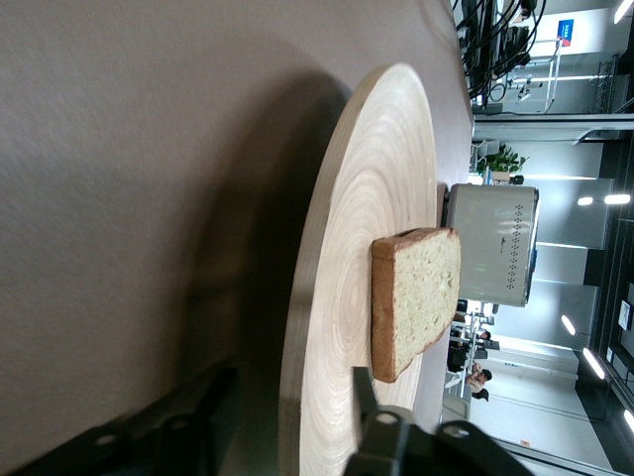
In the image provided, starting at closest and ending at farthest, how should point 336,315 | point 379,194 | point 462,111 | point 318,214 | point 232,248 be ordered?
point 318,214, point 232,248, point 336,315, point 379,194, point 462,111

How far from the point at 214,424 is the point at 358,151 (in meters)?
0.148

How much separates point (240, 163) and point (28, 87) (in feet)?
0.257

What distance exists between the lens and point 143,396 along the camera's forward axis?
122mm

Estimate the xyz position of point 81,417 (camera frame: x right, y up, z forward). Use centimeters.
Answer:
(-6.5, -4.8, 10.3)

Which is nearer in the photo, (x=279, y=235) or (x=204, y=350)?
(x=204, y=350)

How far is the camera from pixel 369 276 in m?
0.293

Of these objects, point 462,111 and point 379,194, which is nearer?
point 379,194

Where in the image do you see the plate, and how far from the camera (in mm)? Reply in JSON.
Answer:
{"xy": [367, 248], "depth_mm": 281}

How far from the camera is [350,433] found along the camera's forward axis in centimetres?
26.6

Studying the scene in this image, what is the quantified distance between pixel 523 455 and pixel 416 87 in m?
1.530

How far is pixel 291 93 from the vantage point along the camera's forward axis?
0.187 m

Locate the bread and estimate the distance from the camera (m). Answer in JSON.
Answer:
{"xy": [421, 298], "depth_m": 0.337}

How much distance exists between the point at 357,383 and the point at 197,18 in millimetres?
139

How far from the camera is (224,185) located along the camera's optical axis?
148 millimetres

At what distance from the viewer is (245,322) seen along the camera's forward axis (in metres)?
0.168

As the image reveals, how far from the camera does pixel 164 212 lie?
123 mm

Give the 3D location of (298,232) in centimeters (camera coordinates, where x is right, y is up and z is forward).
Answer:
(-1.2, 0.5, 20.7)

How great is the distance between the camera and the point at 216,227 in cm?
14.6
